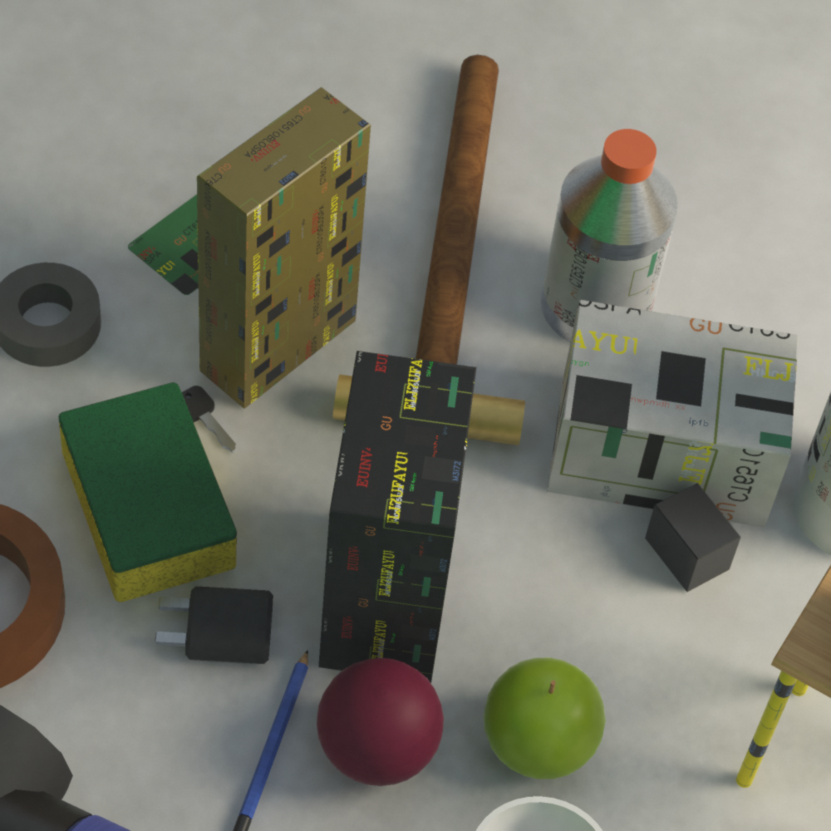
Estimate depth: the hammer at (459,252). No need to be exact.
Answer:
1.4 m
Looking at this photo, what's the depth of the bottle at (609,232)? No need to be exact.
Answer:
1.3 m
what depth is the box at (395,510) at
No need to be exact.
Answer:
1.1 m
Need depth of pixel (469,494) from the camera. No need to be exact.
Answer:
1.3 m
